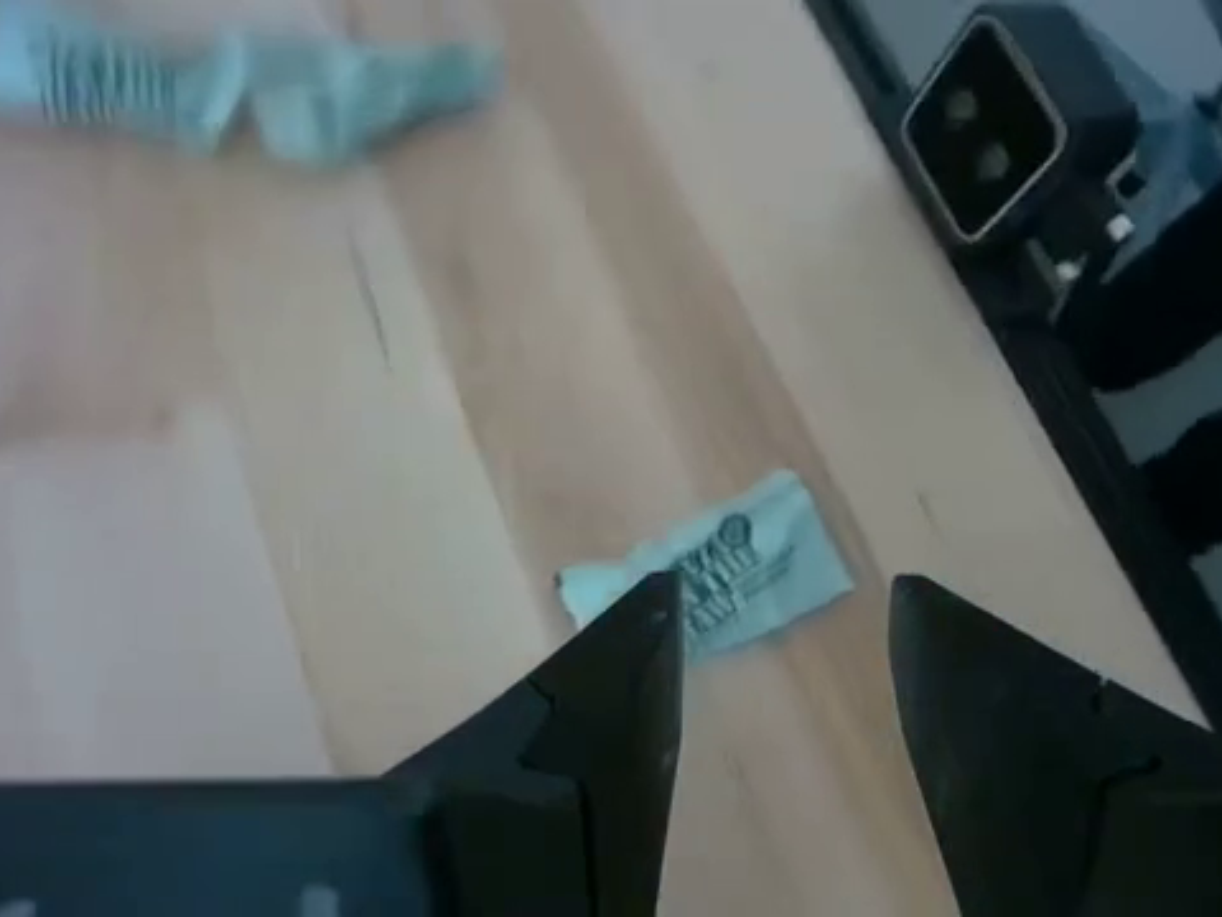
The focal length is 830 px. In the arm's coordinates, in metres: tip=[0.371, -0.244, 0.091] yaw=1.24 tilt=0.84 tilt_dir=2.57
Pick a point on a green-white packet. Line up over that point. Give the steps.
Green-white packet: pixel (754, 559)
Going straight down, the gripper lands at: (672, 707)
Error right in the image ≈ 0.016 m
Error up in the image ≈ 0.032 m
Image right, in the arm's axes = (cos(yaw), sin(yaw)) = (cos(1.24), sin(1.24)) = (0.325, 0.946)
Image up, in the arm's axes = (-sin(yaw), cos(yaw)) = (-0.946, 0.325)
Move = error right × image right + error up × image up = 0.016 × (0.325, 0.946) + 0.032 × (-0.946, 0.325) = (-0.025, 0.026) m
Goal = tip + move = (0.371, -0.244) + (-0.025, 0.026) = (0.346, -0.218) m
Length of the move = √((-0.025)² + 0.026²) = 0.036 m
Lined up before moving (within 0.02 m)? 0.036 ≥ 0.02, so no
